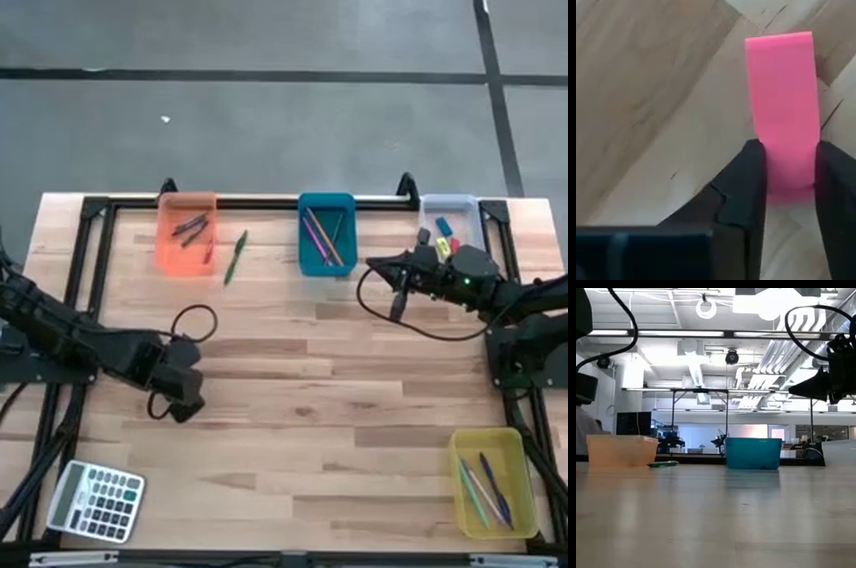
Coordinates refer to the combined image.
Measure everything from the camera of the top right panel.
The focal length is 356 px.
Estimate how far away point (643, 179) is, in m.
0.106
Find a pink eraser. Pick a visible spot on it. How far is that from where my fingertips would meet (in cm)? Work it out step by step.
Where the fingertips would meet: at (794, 159), depth ≈ 11.0 cm
Pink eraser: at (782, 105), depth ≈ 9.8 cm
Forward = object depth - fingertip depth = 9.8 - 11.0 = -1.2 cm
Right of the fingertips ≈ -0.5 cm
Down from the fingertips ≈ -1.7 cm
Distance = √(forward² + right² + down²) = √((-1.2)² + (-0.5)² + (-1.7)²) = 2.1 cm
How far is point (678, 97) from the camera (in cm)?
10.4
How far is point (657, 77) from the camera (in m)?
0.103
